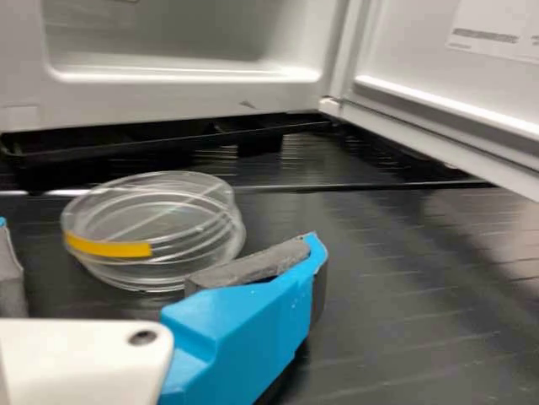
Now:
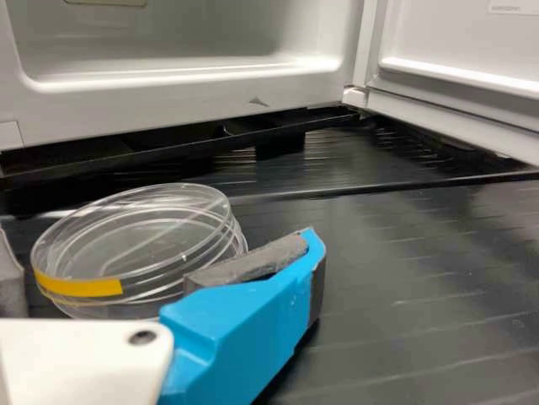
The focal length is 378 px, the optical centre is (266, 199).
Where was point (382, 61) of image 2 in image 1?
[357, 78]
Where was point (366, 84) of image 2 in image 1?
[342, 97]
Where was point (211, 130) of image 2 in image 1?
[202, 126]
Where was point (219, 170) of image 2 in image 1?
[205, 163]
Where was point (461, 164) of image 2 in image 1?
[417, 172]
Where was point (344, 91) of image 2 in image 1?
[322, 101]
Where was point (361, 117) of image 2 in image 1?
[333, 125]
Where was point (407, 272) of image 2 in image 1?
[369, 254]
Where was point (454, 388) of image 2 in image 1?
[401, 335]
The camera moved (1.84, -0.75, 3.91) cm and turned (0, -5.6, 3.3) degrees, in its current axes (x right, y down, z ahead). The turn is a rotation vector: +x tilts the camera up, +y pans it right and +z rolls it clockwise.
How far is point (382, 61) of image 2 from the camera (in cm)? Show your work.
In image 1: (357, 78)
Lens distortion: small
Without the rotation = (357, 78) rotated by (0, 5.6, -3.3) degrees = (390, 68)
Shift in x = 390 − 382 = 8 px, too small to triangulate
Depth by eye ≈ 33.3 cm
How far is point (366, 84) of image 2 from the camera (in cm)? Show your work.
In image 1: (342, 97)
Lens distortion: small
Without the rotation = (342, 97) rotated by (0, 5.6, -3.3) degrees = (375, 89)
Shift in x = 375 − 366 = 9 px, too small to triangulate
Depth by eye ≈ 36.5 cm
